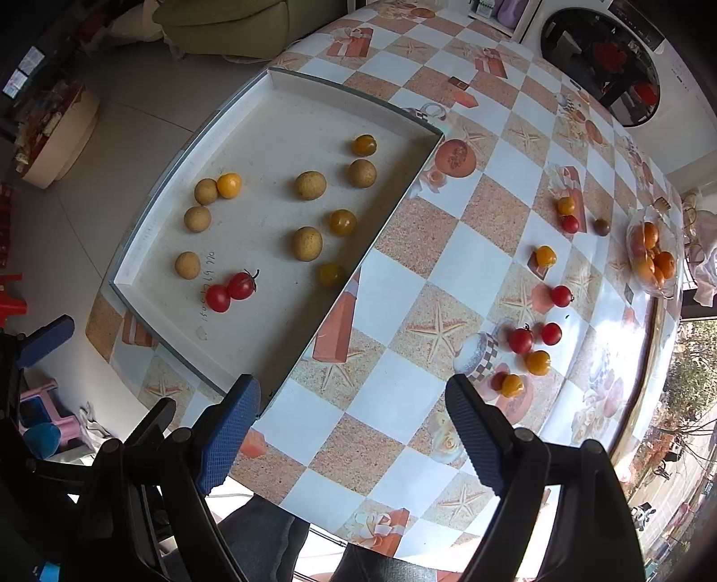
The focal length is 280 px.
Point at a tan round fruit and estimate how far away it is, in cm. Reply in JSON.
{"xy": [307, 243], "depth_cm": 20.8}
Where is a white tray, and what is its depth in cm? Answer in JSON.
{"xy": [290, 124], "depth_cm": 24.0}
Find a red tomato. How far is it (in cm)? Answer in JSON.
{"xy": [218, 297], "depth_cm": 21.1}
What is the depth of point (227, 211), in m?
0.234
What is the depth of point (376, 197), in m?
0.233
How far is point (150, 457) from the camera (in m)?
0.062
